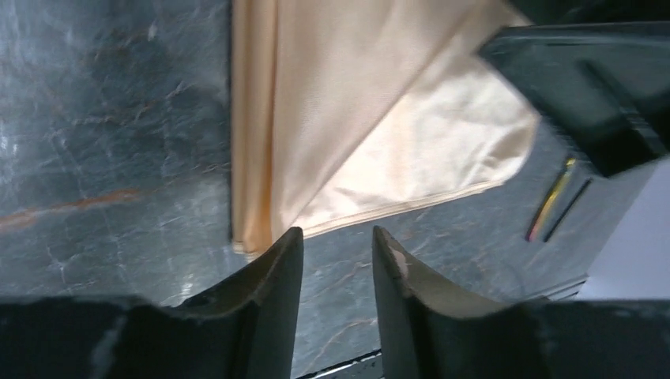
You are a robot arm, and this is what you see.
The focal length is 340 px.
Tell me how far into the scene point (303, 354) sits, measured from the camera. Answer in millimeters.
Answer:
264
Is it the case that point (498, 146) is closer to the camera than point (450, 308)?
Answer:
No.
Point (633, 178) vs point (527, 252): how much deeper into the scene is the first? Answer in millimeters.
Answer:
123
Has point (73, 337) got more than 50 millimeters of space between it and the camera?
Answer:
No.
